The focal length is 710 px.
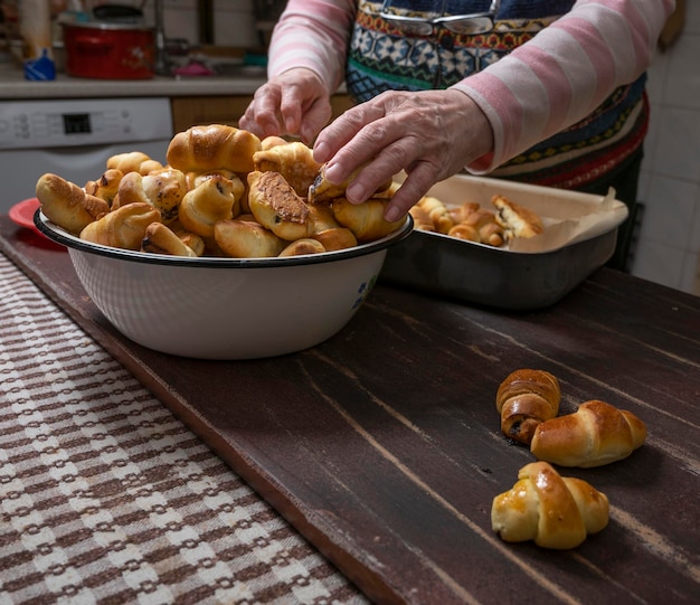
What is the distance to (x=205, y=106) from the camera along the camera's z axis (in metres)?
2.16

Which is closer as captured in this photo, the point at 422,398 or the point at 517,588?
the point at 517,588

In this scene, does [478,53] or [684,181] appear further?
[684,181]

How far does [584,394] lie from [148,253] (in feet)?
1.39

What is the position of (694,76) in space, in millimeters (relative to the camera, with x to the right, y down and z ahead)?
(1026, -672, 2102)

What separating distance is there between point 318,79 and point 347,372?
1.71ft

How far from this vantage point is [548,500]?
0.47 meters

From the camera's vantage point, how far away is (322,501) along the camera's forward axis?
499mm

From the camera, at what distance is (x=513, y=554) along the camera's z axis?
1.51ft

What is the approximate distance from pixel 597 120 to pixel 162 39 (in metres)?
1.69

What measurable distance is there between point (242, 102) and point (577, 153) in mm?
1308

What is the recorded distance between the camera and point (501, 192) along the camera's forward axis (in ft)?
3.49

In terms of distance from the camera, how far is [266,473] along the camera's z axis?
1.72 ft

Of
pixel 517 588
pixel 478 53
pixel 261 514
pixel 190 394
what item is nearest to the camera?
pixel 517 588

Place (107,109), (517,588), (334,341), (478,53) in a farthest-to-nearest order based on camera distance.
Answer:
(107,109) → (478,53) → (334,341) → (517,588)

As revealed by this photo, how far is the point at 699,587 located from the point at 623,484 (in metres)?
0.11

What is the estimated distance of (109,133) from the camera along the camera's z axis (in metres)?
2.05

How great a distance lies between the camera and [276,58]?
3.77 feet

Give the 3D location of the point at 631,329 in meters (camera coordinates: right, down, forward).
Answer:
(0.33, 0.03, 0.83)

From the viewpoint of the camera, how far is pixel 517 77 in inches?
32.4

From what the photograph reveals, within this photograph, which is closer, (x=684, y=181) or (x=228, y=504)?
(x=228, y=504)

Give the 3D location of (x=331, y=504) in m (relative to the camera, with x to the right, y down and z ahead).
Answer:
(-0.01, 0.14, 0.50)

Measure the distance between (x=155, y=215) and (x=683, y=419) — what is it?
0.51m
